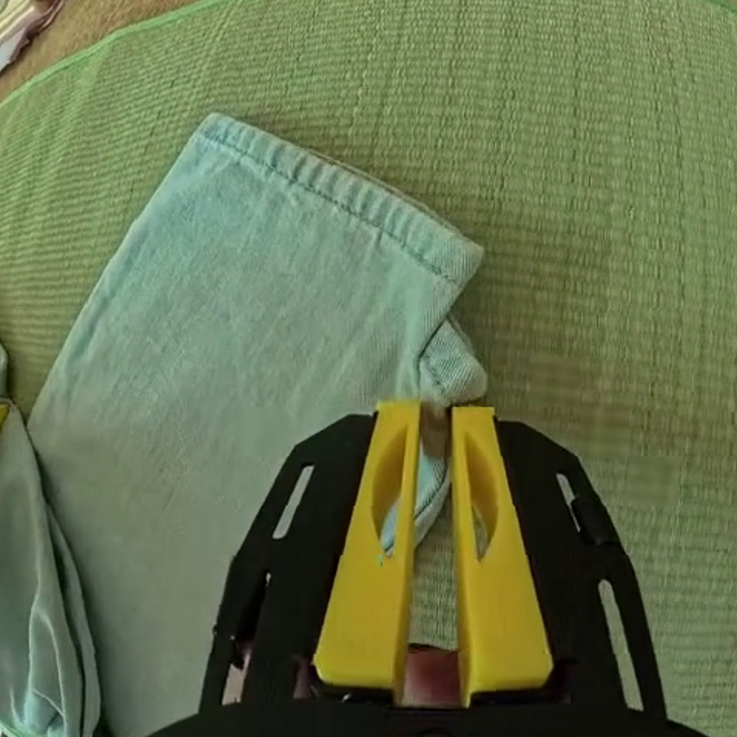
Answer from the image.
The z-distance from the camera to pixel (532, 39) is 0.177m.
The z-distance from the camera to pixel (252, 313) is 0.190m.
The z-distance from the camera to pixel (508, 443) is 0.097m.
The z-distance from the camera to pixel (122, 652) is 0.192m.
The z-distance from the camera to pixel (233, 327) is 0.192m.
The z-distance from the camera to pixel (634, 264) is 0.150m.
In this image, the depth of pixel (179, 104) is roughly 0.234m.
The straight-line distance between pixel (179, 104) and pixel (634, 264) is 0.268m.
